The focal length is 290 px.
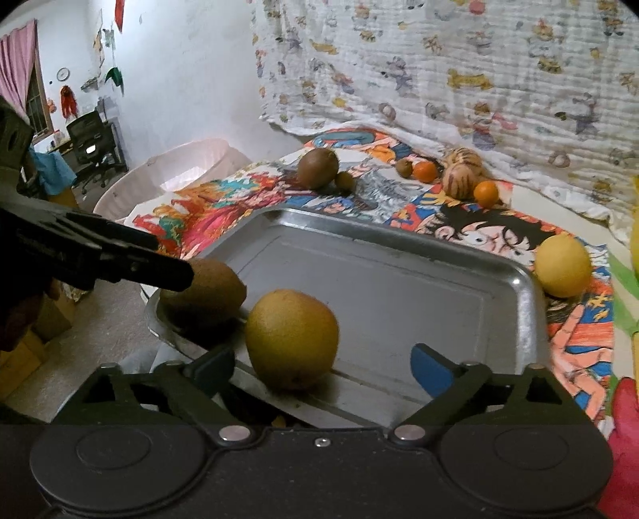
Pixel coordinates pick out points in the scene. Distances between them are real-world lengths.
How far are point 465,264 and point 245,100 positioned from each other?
844 millimetres

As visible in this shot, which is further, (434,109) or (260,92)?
(260,92)

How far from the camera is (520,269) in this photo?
0.761 feet

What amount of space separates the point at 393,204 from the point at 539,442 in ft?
1.117

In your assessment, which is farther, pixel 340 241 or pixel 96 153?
pixel 96 153

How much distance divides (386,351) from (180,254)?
25.1 centimetres

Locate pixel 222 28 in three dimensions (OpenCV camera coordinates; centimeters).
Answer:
(-31.7, -77.6, 65.7)

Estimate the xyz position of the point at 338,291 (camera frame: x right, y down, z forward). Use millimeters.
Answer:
(12, 13, 246)

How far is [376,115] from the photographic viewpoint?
50.9 cm

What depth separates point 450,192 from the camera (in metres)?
0.357

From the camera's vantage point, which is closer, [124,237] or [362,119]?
[124,237]

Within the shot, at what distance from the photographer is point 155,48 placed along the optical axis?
100.0 centimetres

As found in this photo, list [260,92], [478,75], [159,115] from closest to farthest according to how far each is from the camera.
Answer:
[478,75] → [260,92] → [159,115]

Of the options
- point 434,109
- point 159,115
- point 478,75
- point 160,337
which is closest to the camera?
point 160,337

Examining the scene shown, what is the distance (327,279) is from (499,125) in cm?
36.4

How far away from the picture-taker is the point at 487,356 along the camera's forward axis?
0.599 feet

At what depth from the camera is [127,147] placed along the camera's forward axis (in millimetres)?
2463

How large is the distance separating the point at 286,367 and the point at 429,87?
47.3 centimetres

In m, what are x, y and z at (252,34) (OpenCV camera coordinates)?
(-0.193, -0.658, 0.601)

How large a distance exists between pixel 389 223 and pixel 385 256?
0.061m

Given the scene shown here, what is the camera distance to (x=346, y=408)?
0.538ft

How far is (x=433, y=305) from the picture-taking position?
0.227 m

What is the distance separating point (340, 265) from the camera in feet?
0.888
